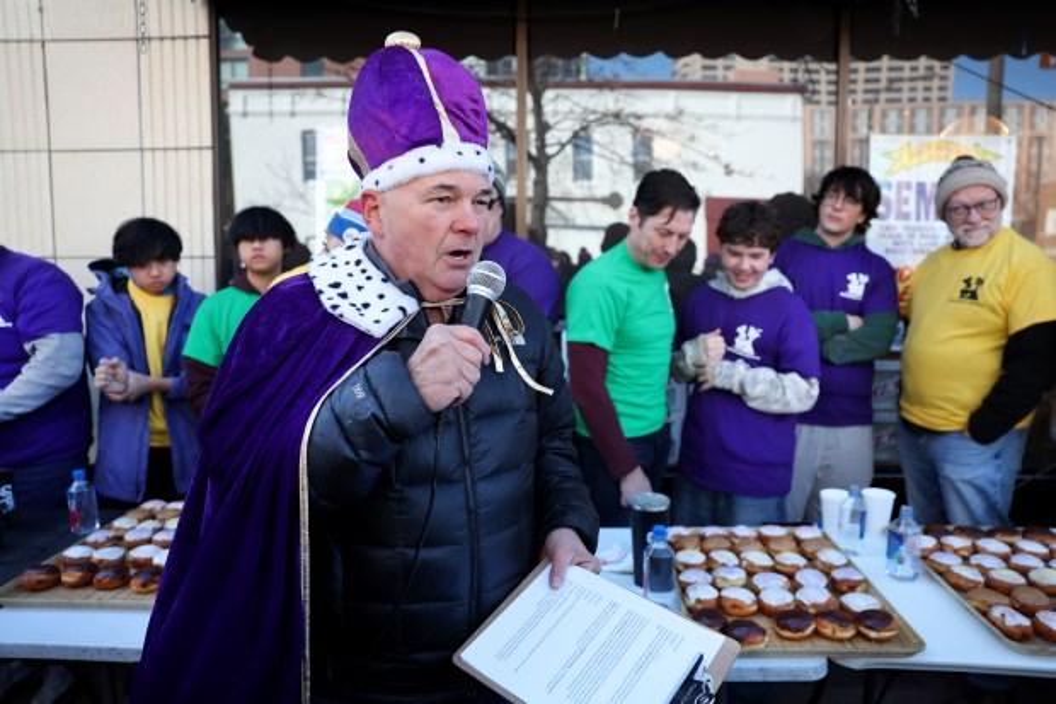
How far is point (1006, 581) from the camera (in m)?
2.424
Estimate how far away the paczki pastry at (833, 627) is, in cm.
211.1
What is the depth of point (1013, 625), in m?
2.158
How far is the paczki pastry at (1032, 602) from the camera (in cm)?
225.0
